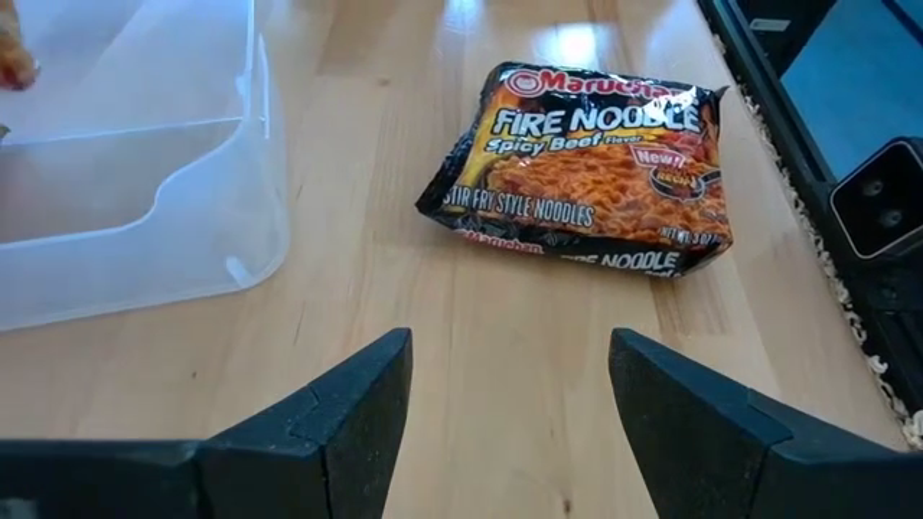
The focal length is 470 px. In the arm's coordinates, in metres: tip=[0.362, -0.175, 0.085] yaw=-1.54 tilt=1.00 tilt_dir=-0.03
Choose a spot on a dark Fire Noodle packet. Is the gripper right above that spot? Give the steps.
Dark Fire Noodle packet: pixel (592, 173)
Where the gripper would land: (473, 451)
Offset right in the image: about 0.051 m
Offset up in the image: about 0.112 m
Image right, in the arm's axes = (cos(yaw), sin(yaw)) = (cos(-1.54), sin(-1.54)) = (0.031, -1.000)
Image up, in the arm's axes = (-sin(yaw), cos(yaw)) = (1.000, 0.031)
Move = offset right * image right + offset up * image up = 0.051 * (0.031, -1.000) + 0.112 * (1.000, 0.031) = (0.114, -0.048) m
New position = tip + move = (0.362, -0.175) + (0.114, -0.048) = (0.476, -0.223) m
Distance to move = sqrt(0.114^2 + (-0.048)^2) = 0.124 m
Lined up (within 0.02 m)? 0.124 >= 0.02, so no
